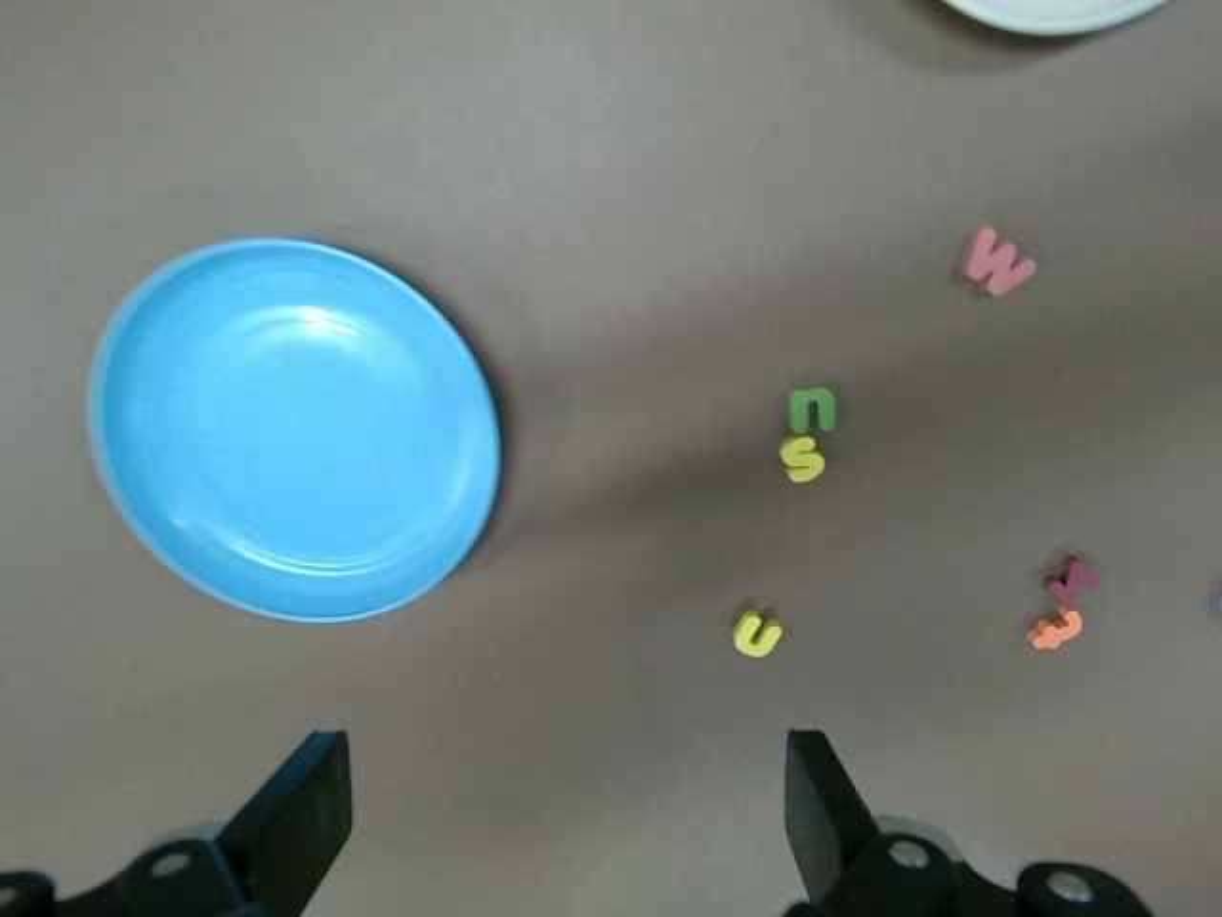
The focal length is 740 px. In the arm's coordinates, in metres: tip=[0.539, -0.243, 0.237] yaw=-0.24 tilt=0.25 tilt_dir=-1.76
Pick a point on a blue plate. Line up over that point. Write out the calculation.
Blue plate: at (294, 440)
Spot straight below the gripper: (589, 430)
Offset right in the picture ≈ -0.154 m
Offset up in the picture ≈ 0.001 m
Picture right, in the arm's axes = (cos(yaw), sin(yaw)) = (cos(-0.24), sin(-0.24)) = (0.971, -0.238)
Picture up, in the arm's axes = (-sin(yaw), cos(yaw)) = (0.238, 0.971)
Move = offset right · picture right + offset up · picture up = -0.154 · (0.971, -0.238) + 0.001 · (0.238, 0.971) = (-0.149, 0.038) m
New position = tip + move = (0.539, -0.243) + (-0.149, 0.038) = (0.390, -0.205) m
Distance to move = √((-0.149)² + 0.038²) = 0.154 m
Lined up to begin with (within 0.02 m)? 0.154 ≥ 0.02, so no
